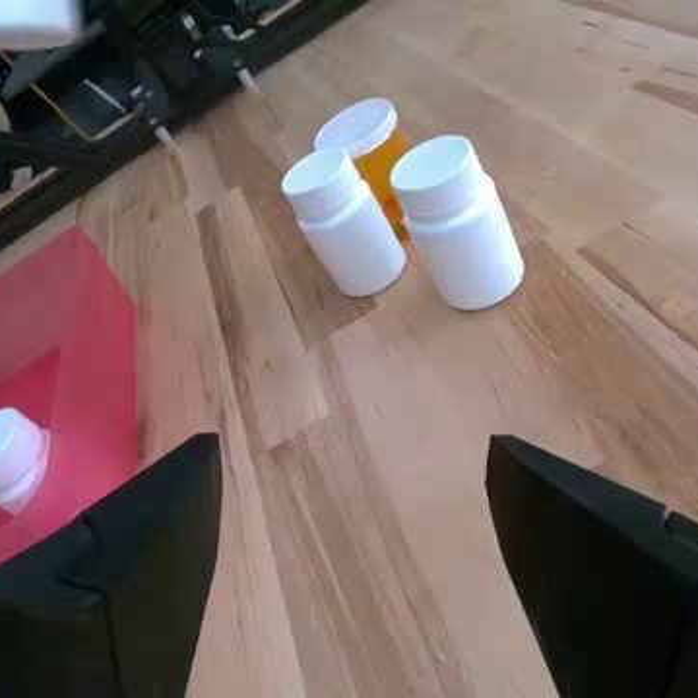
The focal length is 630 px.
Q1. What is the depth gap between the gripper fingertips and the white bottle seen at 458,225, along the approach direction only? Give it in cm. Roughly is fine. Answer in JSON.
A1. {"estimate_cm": 16}

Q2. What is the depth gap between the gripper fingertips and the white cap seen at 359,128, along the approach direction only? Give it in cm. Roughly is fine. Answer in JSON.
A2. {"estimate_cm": 24}

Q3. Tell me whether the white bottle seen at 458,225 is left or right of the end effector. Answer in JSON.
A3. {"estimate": "right"}

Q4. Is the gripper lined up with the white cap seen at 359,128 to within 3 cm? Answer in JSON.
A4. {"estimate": false}

